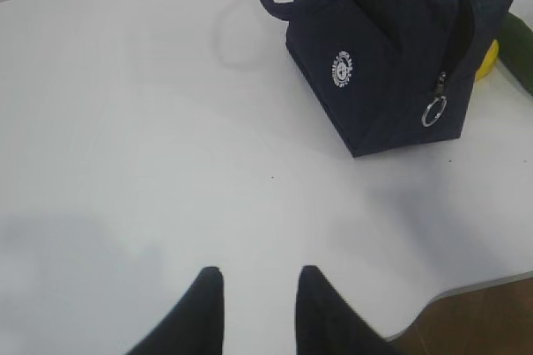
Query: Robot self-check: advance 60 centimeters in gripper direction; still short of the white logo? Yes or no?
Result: no
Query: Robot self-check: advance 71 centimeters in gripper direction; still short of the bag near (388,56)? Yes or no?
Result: no
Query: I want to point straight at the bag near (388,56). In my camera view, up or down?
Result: Nudge it up.
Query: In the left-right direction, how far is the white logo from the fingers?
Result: Just about 9.0 centimeters to the right.
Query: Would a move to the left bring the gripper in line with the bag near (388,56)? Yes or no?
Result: no
